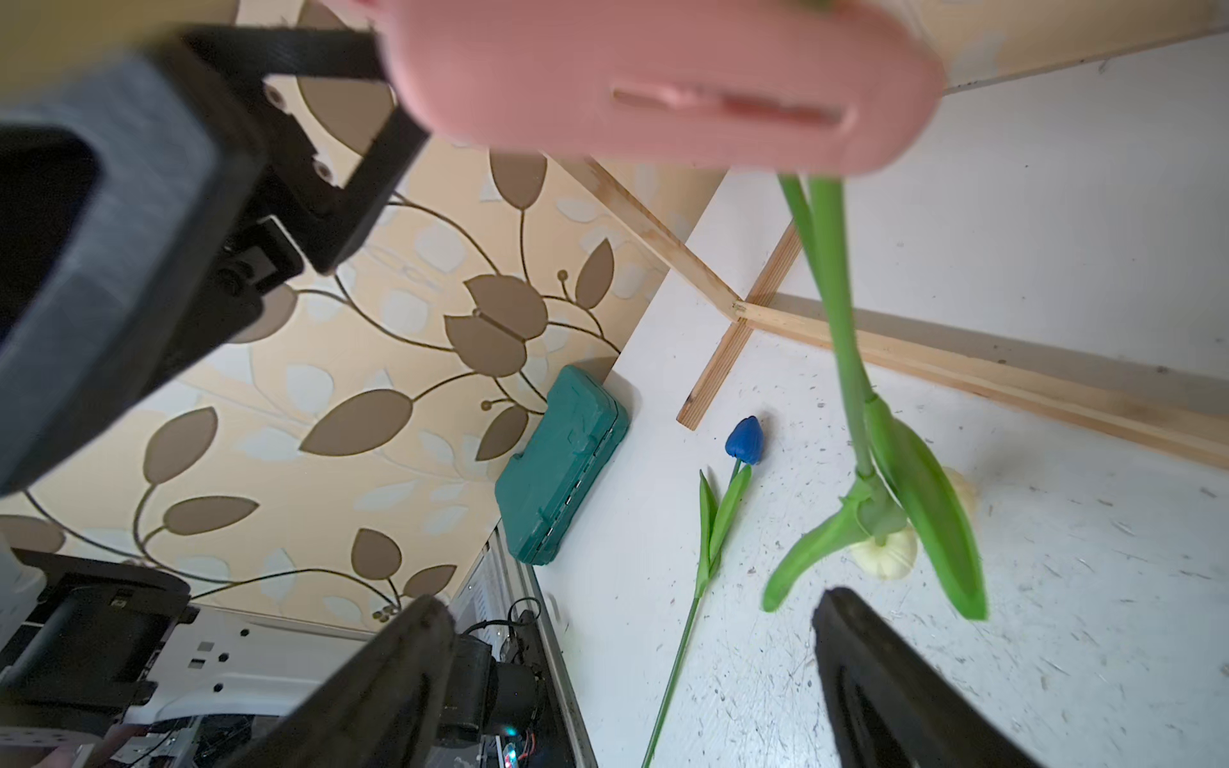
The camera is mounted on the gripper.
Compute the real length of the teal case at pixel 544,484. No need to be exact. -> 252 mm.
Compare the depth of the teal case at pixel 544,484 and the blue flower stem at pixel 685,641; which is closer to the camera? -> The blue flower stem.
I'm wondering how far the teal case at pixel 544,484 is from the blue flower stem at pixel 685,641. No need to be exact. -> 286 mm.
